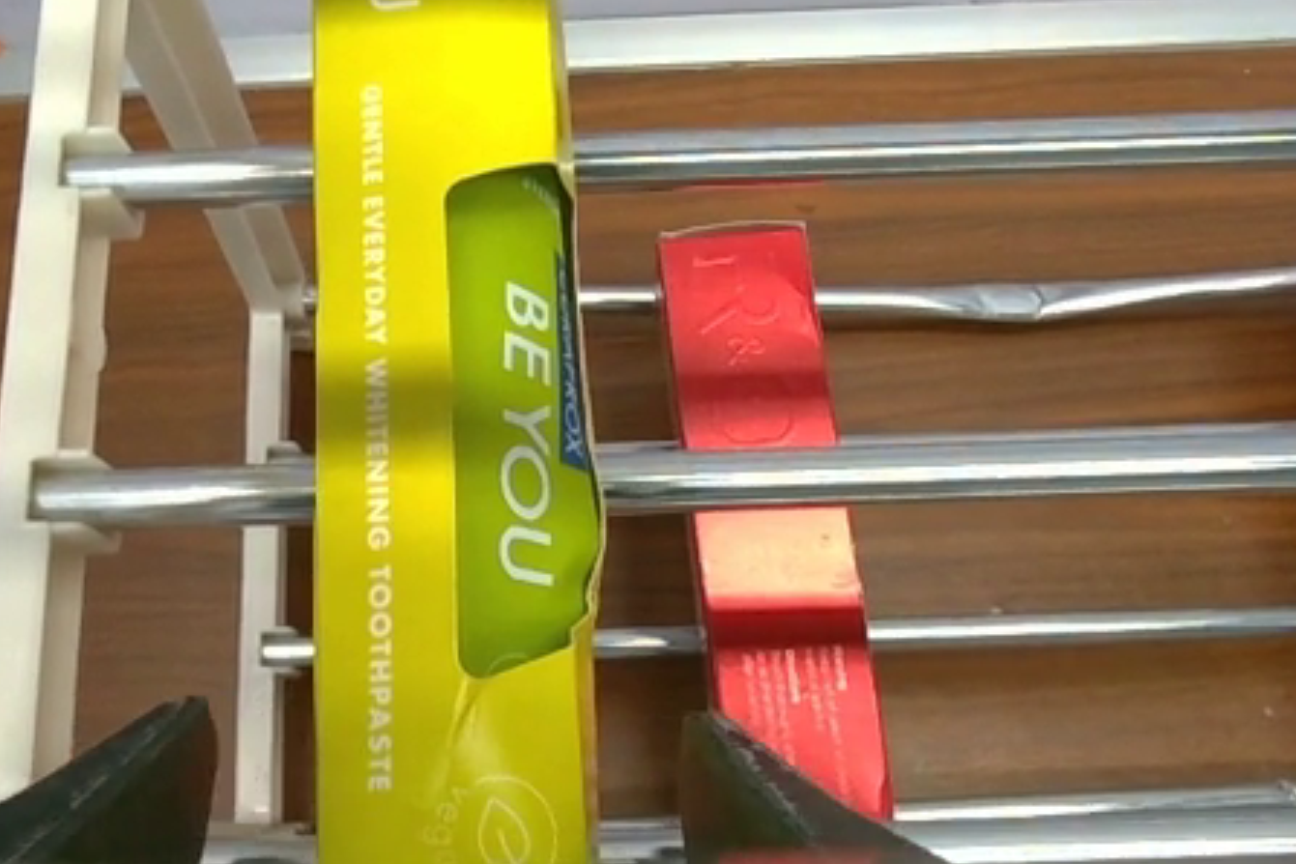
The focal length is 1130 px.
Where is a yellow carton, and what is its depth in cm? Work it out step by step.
Position in the image: (445, 416)
Edge pixels: (316, 380), (585, 378)
Size in pixels = √((585 − 316)² + (380 − 378)²) = 269 px
True size ≈ 3.5 cm
Distance = focal length × true size / size in pixels = 1130 × 3.5 / 269 = 14.7 cm
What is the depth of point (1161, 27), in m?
0.412
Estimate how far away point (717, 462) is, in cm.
17.6
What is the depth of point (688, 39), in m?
0.415
